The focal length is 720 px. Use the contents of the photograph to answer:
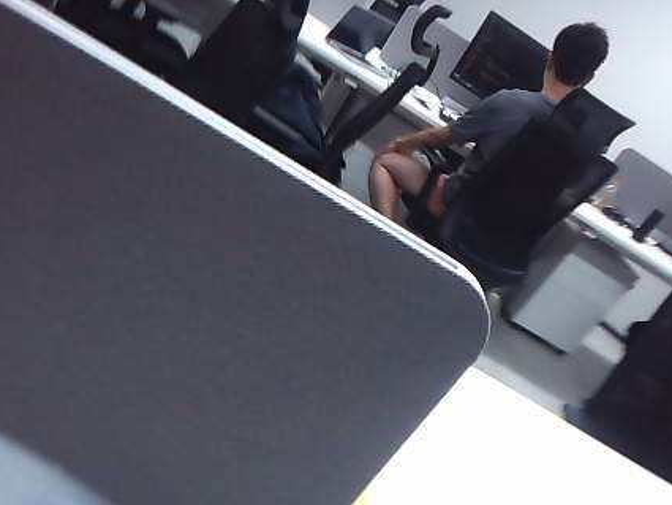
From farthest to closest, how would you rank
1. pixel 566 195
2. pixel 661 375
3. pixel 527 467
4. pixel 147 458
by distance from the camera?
pixel 566 195 > pixel 661 375 > pixel 527 467 > pixel 147 458

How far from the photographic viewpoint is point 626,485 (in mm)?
1159

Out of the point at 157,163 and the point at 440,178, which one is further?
the point at 440,178

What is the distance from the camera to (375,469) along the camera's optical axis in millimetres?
400

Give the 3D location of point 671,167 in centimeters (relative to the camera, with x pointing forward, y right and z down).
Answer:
(409.2, 185.4, -47.1)

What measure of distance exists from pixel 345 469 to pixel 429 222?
9.044 feet

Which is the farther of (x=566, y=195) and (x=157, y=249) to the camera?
(x=566, y=195)

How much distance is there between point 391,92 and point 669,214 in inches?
84.35

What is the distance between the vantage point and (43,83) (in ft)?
1.11

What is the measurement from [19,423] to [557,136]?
2652 mm

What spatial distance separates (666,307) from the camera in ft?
5.85

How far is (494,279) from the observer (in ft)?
10.04

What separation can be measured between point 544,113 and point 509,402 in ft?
6.00

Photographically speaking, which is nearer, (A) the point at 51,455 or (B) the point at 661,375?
(A) the point at 51,455

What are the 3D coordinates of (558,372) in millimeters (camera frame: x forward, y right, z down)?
(3950, 1211, 655)

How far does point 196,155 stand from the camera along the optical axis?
34.6 centimetres

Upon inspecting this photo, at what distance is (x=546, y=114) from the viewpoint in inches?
108.10

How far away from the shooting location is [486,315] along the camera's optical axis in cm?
36.6

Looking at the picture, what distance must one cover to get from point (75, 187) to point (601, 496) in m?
0.97

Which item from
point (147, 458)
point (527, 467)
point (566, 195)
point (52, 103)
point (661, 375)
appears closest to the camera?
point (52, 103)

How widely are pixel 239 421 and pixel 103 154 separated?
0.16m

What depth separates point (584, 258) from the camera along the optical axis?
398.7cm

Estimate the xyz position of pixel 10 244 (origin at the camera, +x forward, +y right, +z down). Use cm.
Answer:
(36.0, -16.5, -0.4)
